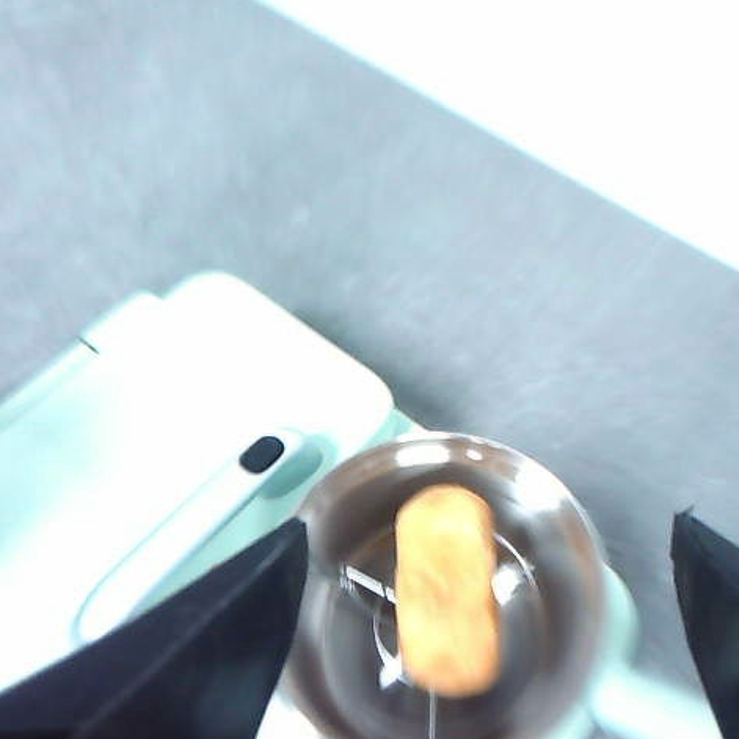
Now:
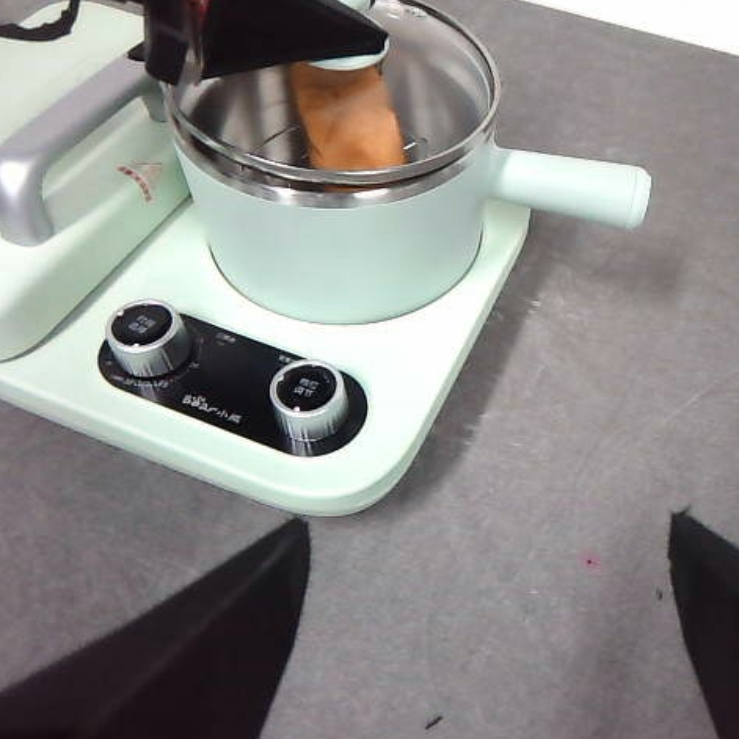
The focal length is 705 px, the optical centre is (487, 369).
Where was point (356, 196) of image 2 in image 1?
out of view
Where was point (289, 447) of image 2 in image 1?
out of view
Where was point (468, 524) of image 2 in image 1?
out of view
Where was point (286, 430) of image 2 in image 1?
out of view
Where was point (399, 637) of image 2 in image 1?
out of view
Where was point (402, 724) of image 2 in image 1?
out of view
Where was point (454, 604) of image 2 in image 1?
out of view
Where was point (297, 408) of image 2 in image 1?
out of view
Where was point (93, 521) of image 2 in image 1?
out of view
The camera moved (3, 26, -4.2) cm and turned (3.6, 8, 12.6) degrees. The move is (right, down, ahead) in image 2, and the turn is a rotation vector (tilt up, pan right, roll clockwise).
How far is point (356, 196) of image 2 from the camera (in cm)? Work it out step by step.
In image 1: out of view, so can't triangulate
Estimated depth ~ 30.0 cm
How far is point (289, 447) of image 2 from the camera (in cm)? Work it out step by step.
In image 1: out of view, so can't triangulate
Estimated depth ~ 31.9 cm
